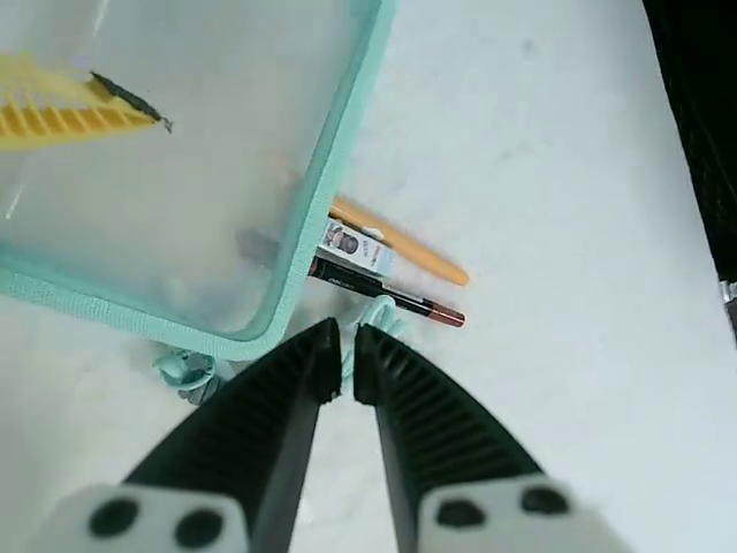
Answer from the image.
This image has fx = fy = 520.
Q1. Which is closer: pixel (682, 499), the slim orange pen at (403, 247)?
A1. the slim orange pen at (403, 247)

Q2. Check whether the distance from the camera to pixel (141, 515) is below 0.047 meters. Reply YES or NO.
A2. NO

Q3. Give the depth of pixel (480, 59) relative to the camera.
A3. ~339 millimeters

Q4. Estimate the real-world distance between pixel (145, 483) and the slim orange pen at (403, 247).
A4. ~229 millimeters

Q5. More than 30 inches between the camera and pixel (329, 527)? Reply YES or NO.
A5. NO

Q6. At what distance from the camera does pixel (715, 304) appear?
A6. ~420 millimeters

